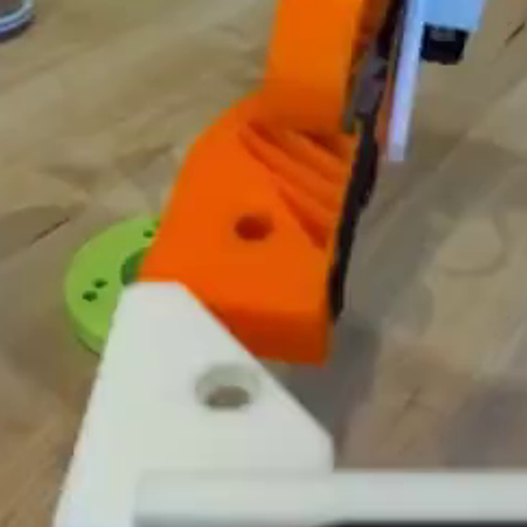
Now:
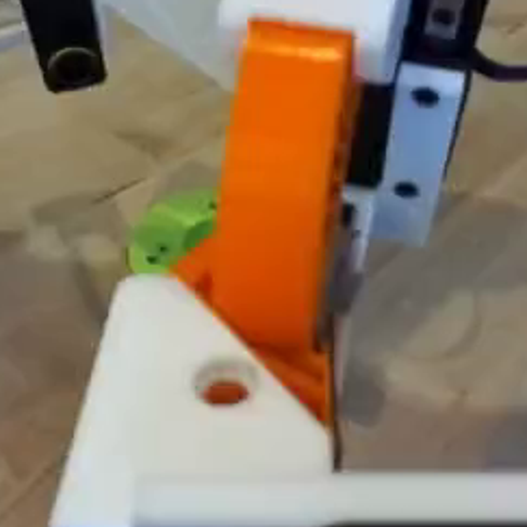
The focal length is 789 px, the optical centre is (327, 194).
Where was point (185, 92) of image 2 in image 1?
[112, 119]
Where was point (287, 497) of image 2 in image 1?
on the gripper
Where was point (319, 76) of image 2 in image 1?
moved
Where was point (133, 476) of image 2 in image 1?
on the gripper
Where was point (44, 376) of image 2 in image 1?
out of view
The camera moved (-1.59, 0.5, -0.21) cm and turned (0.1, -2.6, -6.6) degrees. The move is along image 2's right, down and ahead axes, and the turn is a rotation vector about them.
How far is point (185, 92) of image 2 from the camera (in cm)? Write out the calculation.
In image 1: (112, 119)
Lens distortion: small
Without the rotation = (112, 119) rotated by (-0.1, 2.6, 6.6) degrees = (160, 99)
Parallax in x = 160 - 185 = -25 px
Pixels from centre = 160 - 327 = -167 px
Depth = (focal length · move right - pixels from centre · move ahead) / parallax = (789 · (-1.59) - (-167) · (-0.21)) / (-25) = (-1254.51 - 35.07) / (-25) = -1289.58 / (-25) = 51.6 cm
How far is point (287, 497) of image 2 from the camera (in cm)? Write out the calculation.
In image 1: it moves with the camera, so can't triangulate
Depth by eye ≈ 9.5 cm
